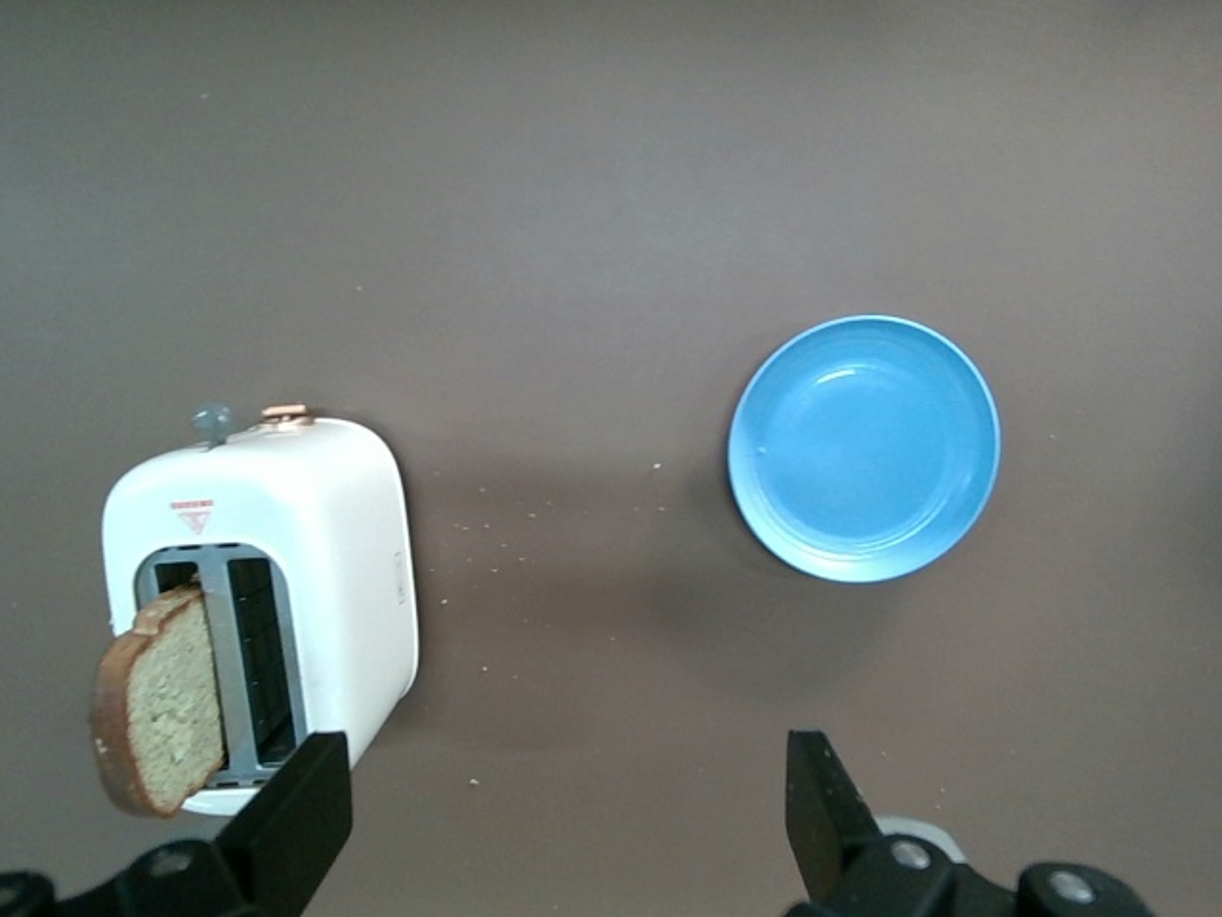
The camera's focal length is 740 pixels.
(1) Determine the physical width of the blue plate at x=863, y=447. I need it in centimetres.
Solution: 19.9
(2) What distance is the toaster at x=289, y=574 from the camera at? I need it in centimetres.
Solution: 41.2
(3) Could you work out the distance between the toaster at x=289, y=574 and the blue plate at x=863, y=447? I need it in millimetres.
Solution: 405
